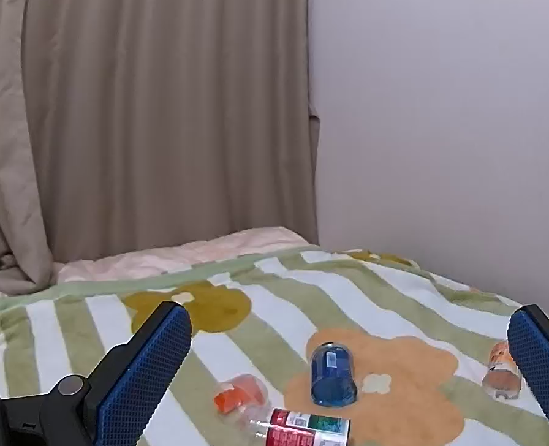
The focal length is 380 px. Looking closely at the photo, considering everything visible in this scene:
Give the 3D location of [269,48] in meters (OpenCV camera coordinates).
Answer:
(-0.034, -0.585, 1.183)

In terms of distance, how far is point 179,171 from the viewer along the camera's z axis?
3.729 ft

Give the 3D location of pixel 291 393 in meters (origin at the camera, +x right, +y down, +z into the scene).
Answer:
(0.015, 0.241, 0.499)

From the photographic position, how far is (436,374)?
1.625 feet

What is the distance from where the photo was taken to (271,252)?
3.418 feet

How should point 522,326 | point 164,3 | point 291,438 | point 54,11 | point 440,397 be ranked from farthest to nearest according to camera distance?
point 164,3 > point 54,11 > point 440,397 > point 291,438 > point 522,326

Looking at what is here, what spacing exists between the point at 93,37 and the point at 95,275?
0.63 meters

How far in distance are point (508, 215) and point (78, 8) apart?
1.25m

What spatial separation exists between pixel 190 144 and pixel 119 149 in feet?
0.74

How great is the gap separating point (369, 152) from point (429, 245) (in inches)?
13.13

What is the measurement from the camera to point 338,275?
2.511 feet

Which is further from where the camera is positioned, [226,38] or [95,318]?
[226,38]

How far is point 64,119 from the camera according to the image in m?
0.90

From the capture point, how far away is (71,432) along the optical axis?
0.194 feet

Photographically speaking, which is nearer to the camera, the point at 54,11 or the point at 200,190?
the point at 54,11

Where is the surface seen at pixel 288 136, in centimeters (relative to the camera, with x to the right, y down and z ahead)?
(4.6, -29.9, 129.4)

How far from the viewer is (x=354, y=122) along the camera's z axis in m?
1.13

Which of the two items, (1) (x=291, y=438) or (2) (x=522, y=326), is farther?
(1) (x=291, y=438)

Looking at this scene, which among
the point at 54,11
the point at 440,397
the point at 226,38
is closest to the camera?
the point at 440,397

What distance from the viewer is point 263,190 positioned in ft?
4.30

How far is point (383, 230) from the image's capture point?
3.663 feet

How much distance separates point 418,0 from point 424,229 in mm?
640

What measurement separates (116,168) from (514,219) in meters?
1.07
